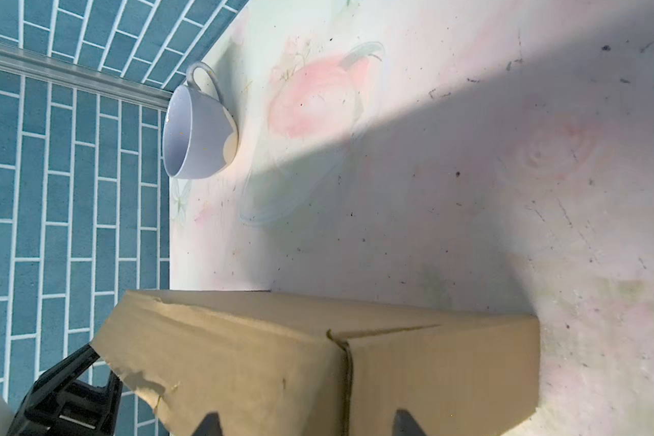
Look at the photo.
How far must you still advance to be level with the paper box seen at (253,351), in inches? Roughly 1.5 inches
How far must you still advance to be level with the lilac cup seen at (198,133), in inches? Roughly 15.2 inches
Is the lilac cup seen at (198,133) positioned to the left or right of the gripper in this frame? Left
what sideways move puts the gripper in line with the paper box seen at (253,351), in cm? 1.8 centimeters left
